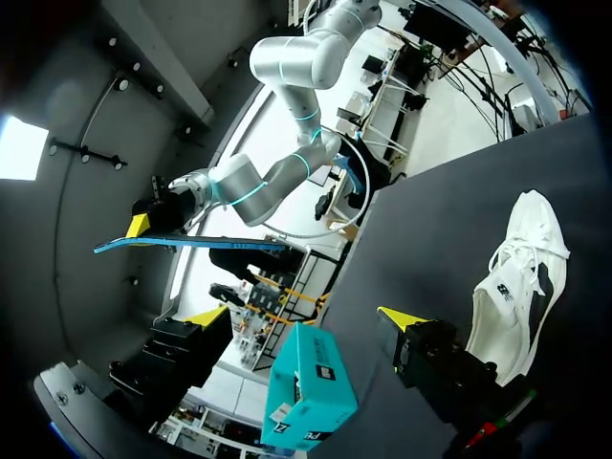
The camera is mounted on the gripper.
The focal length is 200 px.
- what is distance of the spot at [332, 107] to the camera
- Approximately 3.21 m.
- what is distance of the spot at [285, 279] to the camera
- Approximately 2.85 m.
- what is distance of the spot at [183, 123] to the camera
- Approximately 2.39 m.
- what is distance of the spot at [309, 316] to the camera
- Approximately 3.43 m.
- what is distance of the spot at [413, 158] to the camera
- Approximately 2.32 m.
